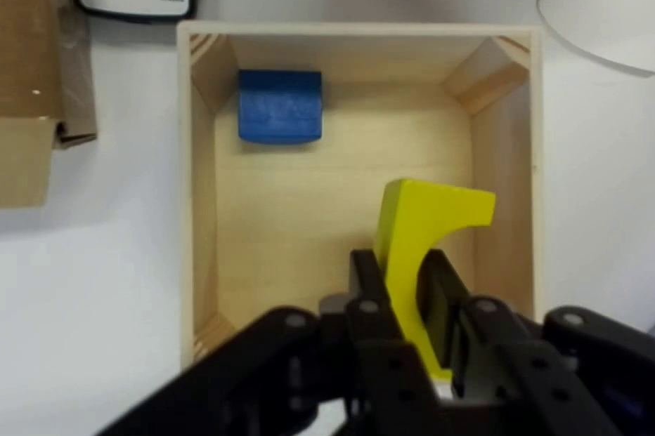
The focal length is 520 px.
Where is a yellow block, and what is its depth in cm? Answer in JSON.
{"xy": [407, 243], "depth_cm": 16.0}
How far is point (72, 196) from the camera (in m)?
0.246
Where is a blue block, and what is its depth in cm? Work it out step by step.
Position in the image: (280, 107)
Opposite edges: (237, 107), (322, 107)
Apparent size = 322 - 237 = 85 px
Actual size ~ 3.6 cm
Depth = focal length * actual size / apparent size = 520 * 3.6 / 85 = 22.0 cm
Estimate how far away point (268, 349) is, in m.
0.108
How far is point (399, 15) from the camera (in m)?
0.240
